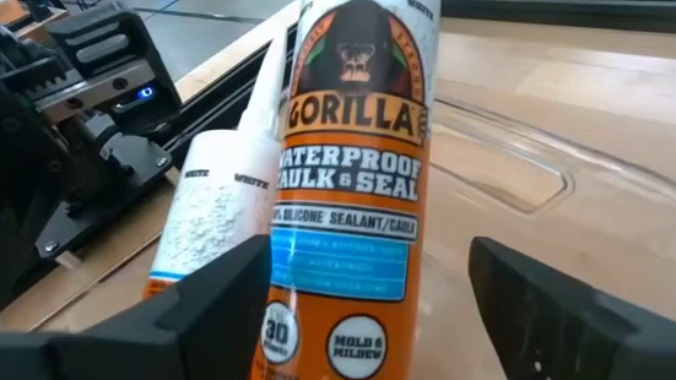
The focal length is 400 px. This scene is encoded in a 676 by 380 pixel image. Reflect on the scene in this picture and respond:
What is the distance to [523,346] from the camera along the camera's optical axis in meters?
0.080

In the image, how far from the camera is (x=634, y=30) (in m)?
0.316

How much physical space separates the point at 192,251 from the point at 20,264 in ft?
0.196

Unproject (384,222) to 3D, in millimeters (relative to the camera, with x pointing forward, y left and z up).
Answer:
(113, -13, -9)

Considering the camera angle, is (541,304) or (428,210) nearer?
(541,304)

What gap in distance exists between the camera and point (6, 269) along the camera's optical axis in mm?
130

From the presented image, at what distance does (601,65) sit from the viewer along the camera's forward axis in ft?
0.966

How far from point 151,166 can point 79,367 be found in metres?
0.351

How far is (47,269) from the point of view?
1.087 feet

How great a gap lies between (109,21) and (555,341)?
7.90 inches

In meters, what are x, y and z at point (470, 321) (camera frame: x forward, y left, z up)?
(0.195, -0.065, -0.065)

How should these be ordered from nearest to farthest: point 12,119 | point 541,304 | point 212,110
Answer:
1. point 541,304
2. point 12,119
3. point 212,110

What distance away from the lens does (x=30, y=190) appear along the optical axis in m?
0.155

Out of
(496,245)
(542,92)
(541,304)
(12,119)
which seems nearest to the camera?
(541,304)

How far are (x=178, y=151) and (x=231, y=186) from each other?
0.253 meters

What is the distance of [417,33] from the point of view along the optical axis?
0.123 metres

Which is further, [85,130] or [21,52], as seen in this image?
[85,130]

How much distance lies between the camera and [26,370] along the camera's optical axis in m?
0.035

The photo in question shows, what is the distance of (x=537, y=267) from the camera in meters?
0.083

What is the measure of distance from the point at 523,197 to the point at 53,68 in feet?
0.810

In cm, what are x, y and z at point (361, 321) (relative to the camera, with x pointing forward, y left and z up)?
(10.8, -0.6, -3.6)

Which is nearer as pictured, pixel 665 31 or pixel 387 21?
pixel 387 21
